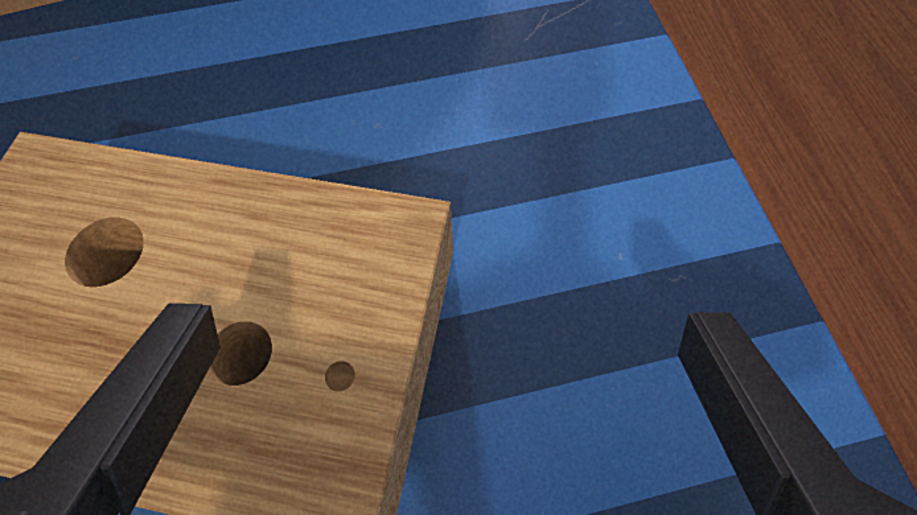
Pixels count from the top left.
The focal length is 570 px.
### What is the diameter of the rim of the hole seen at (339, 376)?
0.7 cm

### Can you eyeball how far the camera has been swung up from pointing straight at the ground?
23 deg

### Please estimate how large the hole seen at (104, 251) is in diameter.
1.8 cm

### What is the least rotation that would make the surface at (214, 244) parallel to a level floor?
0 deg

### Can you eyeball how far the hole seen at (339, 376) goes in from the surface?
0.3 cm

